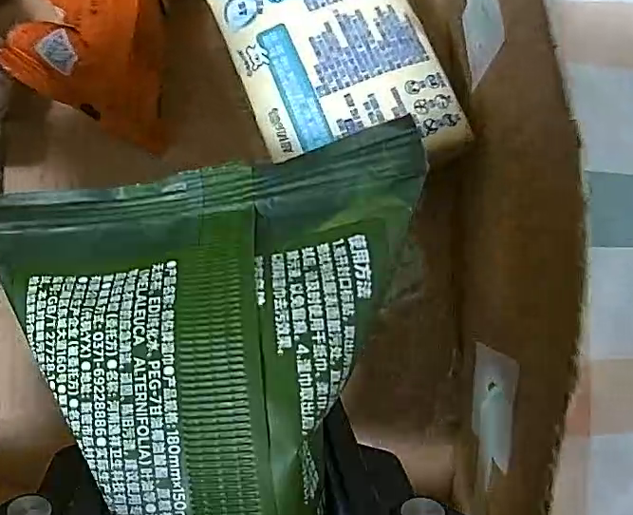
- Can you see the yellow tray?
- No.
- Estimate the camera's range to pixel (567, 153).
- I'd say 11.7 centimetres.
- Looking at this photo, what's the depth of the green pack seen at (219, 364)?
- Its depth is about 8.4 centimetres.
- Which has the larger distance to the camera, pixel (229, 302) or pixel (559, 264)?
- Looks like pixel (559, 264).
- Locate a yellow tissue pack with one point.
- (333, 41)
